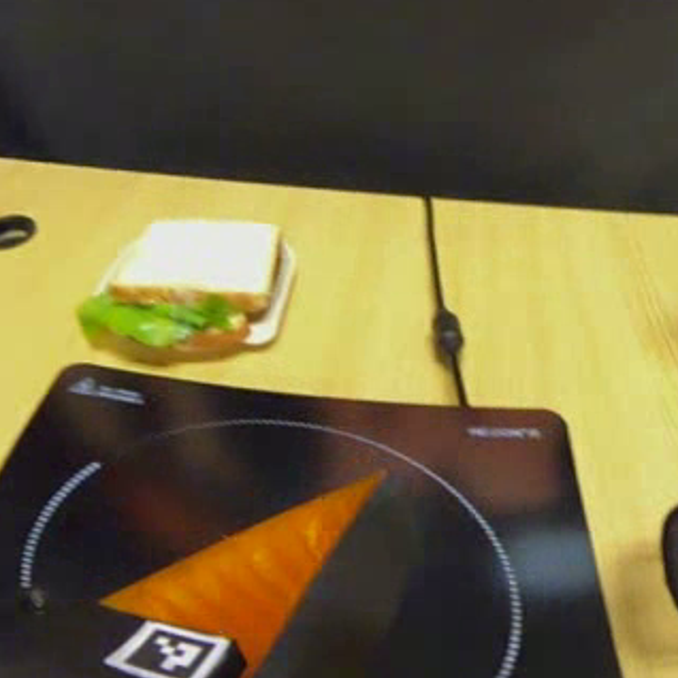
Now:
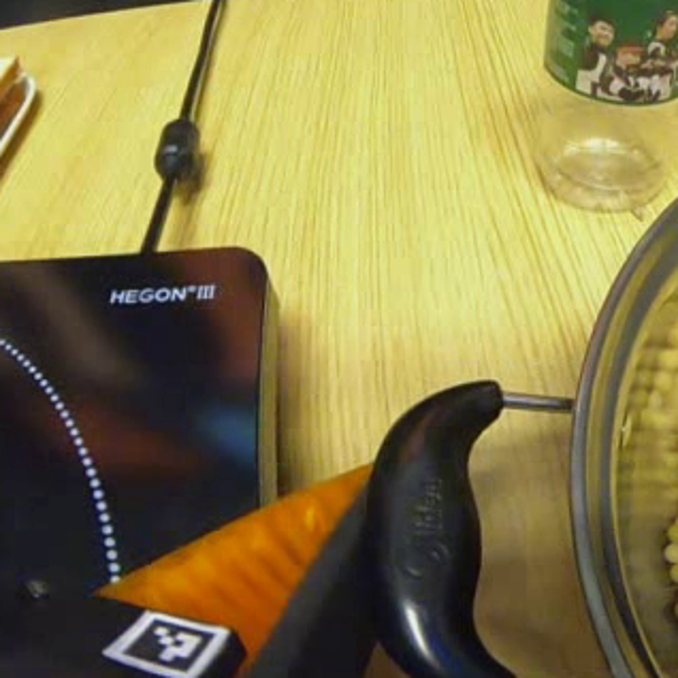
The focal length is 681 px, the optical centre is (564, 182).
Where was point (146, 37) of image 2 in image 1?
[370, 223]
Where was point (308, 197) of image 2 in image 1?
[537, 373]
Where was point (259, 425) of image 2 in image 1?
[583, 508]
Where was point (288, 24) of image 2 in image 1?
[488, 234]
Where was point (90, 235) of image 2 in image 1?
[379, 385]
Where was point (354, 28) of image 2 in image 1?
[545, 245]
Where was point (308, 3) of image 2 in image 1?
[498, 217]
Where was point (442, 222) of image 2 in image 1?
[633, 401]
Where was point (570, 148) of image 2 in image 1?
out of view
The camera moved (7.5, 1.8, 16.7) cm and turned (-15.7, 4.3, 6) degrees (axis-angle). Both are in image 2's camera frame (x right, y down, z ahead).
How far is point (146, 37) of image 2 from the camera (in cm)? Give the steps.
Same point in image 1: (370, 223)
Lens distortion: too large to triangulate
Depth by eye ≈ 41.2 cm
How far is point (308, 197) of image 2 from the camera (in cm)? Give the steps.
Same point in image 1: (537, 373)
Lens distortion: too large to triangulate
Depth by eye ≈ 29.3 cm
